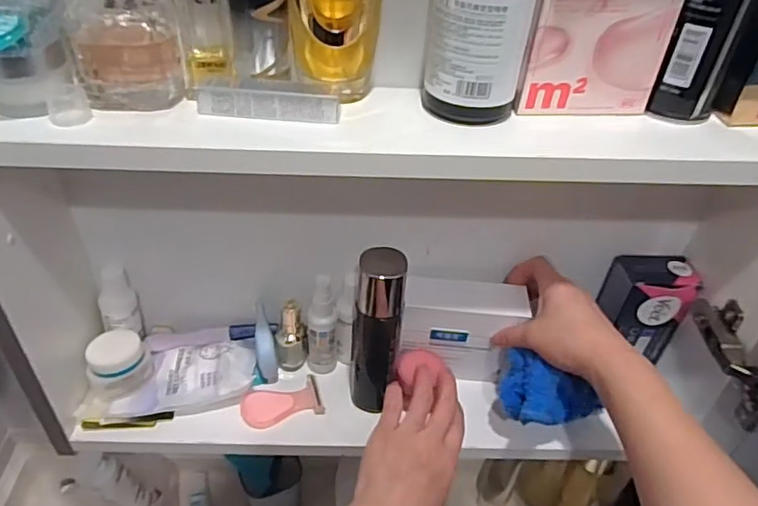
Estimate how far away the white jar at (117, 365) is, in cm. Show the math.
Edges: (114, 329), (114, 399)
True span across the view ≈ 6.6 cm
Span in pixels = 399 − 329 = 70 px
Focal length ≈ 570 px
Distance from the camera = focal length × true span ÷ span in pixels = 570 × 6.6 ÷ 70 = 53.7 cm
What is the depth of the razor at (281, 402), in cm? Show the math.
Edges: (240, 414), (319, 392)
True span across the view ≈ 7.9 cm
Span in pixels = √((319 − 240)² + (414 − 392)²) = 82 px
Distance from the camera = focal length × true span ÷ span in pixels = 570 × 7.9 ÷ 82 = 54.9 cm
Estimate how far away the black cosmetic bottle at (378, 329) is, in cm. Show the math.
Edges: (384, 245), (368, 412)
True span across the view ≈ 14.6 cm
Span in pixels = √((384 − 368)² + (412 − 245)²) = 168 px
Distance from the camera = focal length × true span ÷ span in pixels = 570 × 14.6 ÷ 168 = 49.5 cm
